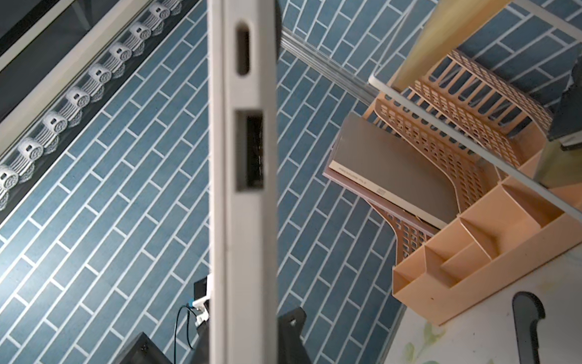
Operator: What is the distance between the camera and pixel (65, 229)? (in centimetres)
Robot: I'd estimate 67.3 centimetres.
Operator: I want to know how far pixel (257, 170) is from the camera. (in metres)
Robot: Looks like 0.068 metres.
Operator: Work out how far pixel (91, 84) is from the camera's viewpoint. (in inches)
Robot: Looks like 28.7 inches.
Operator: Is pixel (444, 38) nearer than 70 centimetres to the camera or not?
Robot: Yes
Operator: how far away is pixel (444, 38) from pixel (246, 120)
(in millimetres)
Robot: About 296 millimetres, straight-line.
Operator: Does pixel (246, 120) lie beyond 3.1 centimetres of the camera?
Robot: Yes
